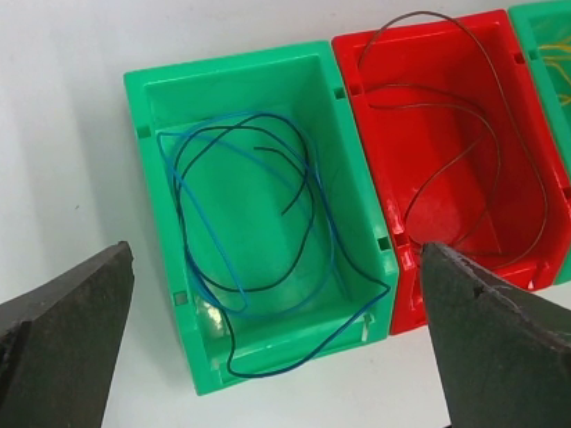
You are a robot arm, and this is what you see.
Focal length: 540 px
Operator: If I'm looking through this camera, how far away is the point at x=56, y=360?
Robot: About 10.0 centimetres.
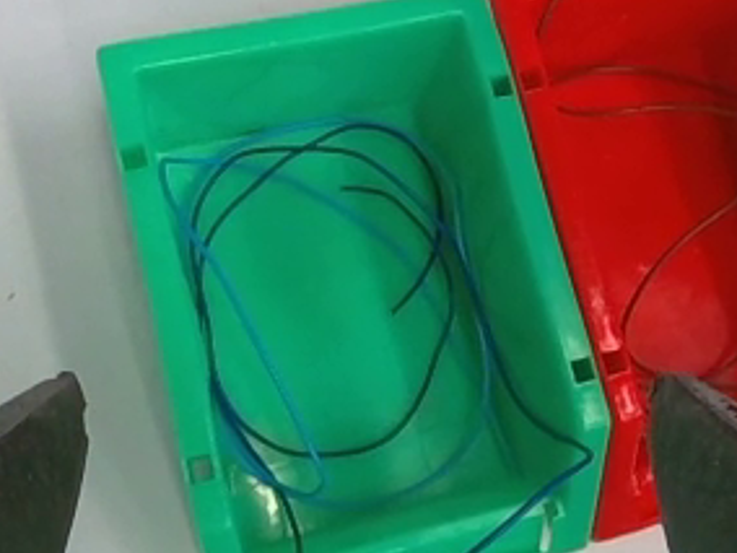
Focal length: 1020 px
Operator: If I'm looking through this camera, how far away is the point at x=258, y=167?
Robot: About 36.3 centimetres.
